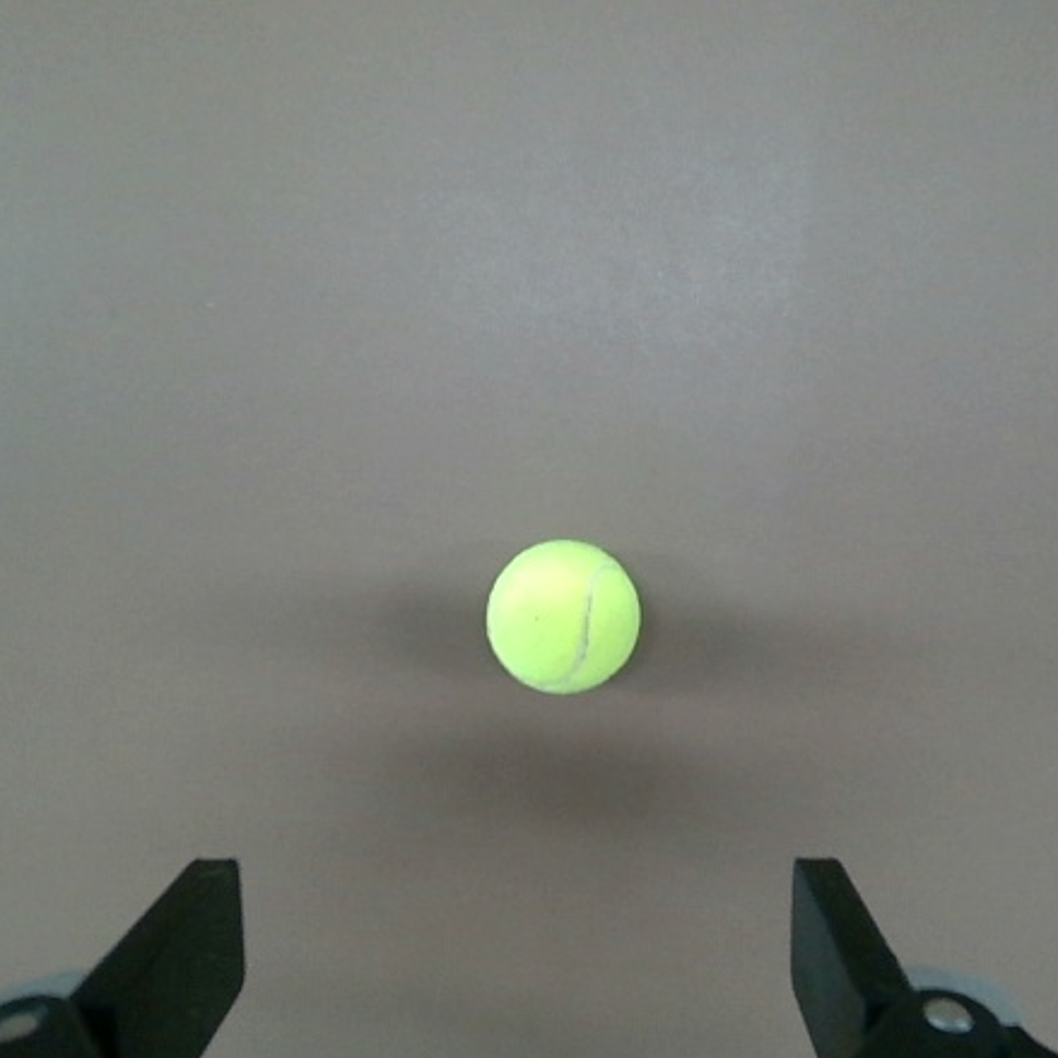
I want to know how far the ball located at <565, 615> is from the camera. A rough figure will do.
It's roughly 38 centimetres from the lens.
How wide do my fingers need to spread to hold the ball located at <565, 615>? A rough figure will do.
About 7 centimetres, judging by the image.
